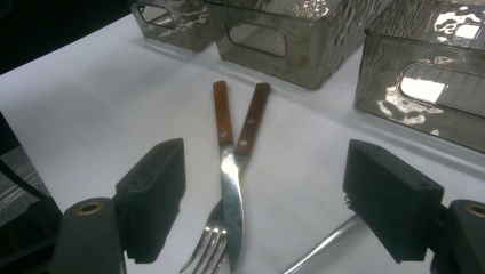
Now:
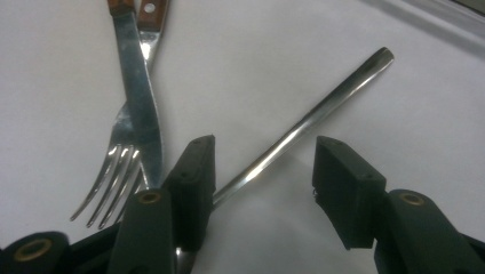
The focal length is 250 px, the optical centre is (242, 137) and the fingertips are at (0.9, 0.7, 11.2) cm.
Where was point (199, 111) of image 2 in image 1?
[271, 210]
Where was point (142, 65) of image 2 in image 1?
[235, 176]
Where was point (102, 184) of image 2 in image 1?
[200, 250]
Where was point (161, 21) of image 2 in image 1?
[249, 150]
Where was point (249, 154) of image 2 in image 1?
[306, 246]
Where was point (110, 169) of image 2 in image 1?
[205, 242]
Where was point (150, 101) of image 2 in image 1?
[238, 199]
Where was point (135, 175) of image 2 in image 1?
[222, 249]
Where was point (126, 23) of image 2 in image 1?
[227, 149]
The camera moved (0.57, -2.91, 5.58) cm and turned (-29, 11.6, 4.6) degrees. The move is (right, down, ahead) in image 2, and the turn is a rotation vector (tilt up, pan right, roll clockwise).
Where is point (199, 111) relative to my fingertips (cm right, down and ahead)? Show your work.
Same point in image 1: (271, 210)
Lens distortion: small
Corrected for the turn = (271, 210) rotated by (29, -11.6, -4.6) degrees = (220, 80)
Shift in y = 80 - 111 = -31 px
Pixels from centre = 80 - 137 = -57 px
Depth = (focal length * move down - pixels from centre * move ahead) / shift = (250 * (-2.91) - (-57) * 5.58) / (-31) = (-727.5 - (-318.06)) / (-31) = -409.44 / (-31) = 13.2 cm
Right of the camera = (x - centre x) * depth / focal length = (199 - 242) * 13.2 / 250 = -2.3 cm
Down from the camera = (y - centre y) * depth / focal length = (111 - 137) * 13.2 / 250 = -1.4 cm
Offset = (right, down, depth) - fingertips = (-2.3, -1.4, 13.2) - (0.9, 0.7, 11.2) = (-3.2, -2.1, 2.0) cm
Would closing now pinch that exact spot? no
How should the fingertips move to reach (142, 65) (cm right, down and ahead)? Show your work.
Same point in image 1: (235, 176)
Lens distortion: small
Corrected for the turn = (235, 176) rotated by (29, -11.6, -4.6) degrees = (178, 47)
Shift in x = 178 - 142 = 36 px
Pixels from centre = 178 - 242 = -64 px
Depth = (focal length * move right - pixels from centre * move ahead) / shift = (250 * 0.57 - (-64) * 5.58) / 36 = (142.5 - (-357.12)) / 36 = 499.62 / 36 = 13.9 cm
Right of the camera = (x - centre x) * depth / focal length = (142 - 242) * 13.9 / 250 = -5.6 cm
Down from the camera = (y - centre y) * depth / focal length = (65 - 137) * 13.9 / 250 = -4.0 cm
Offset = (right, down, depth) - fingertips = (-5.6, -4.0, 13.9) - (0.9, 0.7, 11.2) = (-6.5, -4.7, 2.7) cm
Would closing now pinch that exact spot? no
